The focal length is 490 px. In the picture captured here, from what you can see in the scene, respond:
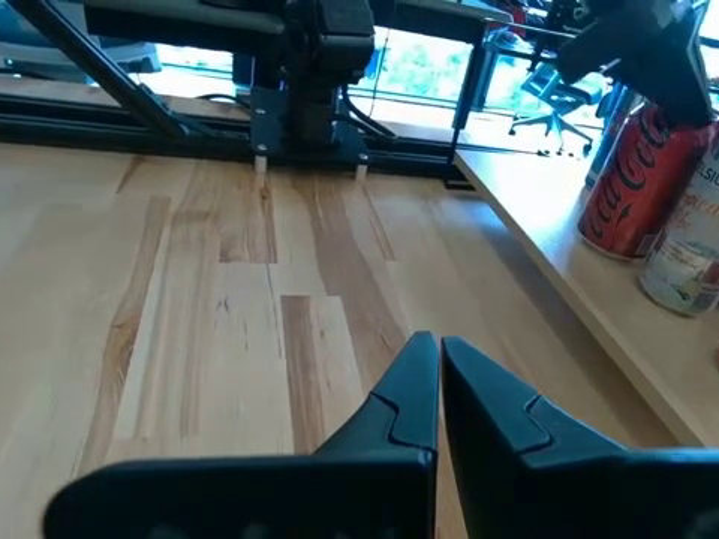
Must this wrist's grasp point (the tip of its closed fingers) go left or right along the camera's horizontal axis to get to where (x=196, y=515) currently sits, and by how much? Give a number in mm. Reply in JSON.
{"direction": "left", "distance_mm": 32}

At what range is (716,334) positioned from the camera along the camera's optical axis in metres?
0.322

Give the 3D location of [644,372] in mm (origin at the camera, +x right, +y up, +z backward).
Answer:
(175, -63, -280)

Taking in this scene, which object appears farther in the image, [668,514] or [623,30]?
[623,30]

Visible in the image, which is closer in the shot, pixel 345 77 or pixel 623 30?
pixel 623 30

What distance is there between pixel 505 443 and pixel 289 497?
1.37 inches

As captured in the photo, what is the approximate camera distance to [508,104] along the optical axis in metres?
3.527

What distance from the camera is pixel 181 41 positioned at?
826 mm

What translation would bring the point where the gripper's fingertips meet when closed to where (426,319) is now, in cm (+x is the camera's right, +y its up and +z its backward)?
(3.0, -1.9, -25.3)

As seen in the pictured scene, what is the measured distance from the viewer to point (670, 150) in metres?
0.340

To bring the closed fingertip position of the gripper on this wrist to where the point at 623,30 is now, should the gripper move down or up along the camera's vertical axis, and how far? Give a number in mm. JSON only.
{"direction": "up", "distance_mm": 152}

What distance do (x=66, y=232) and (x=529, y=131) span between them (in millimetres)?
3618

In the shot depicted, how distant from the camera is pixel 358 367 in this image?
312 millimetres

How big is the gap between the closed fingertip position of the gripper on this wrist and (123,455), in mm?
203

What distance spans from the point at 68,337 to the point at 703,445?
361 mm

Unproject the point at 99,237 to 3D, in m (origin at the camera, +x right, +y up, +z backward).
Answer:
(-0.194, 0.024, -0.382)

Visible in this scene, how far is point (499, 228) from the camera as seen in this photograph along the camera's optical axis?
50.1cm

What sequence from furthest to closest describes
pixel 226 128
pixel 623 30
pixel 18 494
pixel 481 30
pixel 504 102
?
pixel 504 102 → pixel 481 30 → pixel 226 128 → pixel 623 30 → pixel 18 494

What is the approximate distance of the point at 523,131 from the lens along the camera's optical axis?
3519 mm

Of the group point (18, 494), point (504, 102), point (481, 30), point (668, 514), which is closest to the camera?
point (668, 514)

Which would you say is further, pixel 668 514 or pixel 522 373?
pixel 522 373

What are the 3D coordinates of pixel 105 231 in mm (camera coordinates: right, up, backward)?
(-193, 29, -388)

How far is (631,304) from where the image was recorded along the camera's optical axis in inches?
13.35

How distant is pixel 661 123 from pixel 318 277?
0.282 m

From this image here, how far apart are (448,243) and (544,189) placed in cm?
12.7

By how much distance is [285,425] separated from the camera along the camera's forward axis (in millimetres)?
269

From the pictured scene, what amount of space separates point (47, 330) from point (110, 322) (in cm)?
3.2
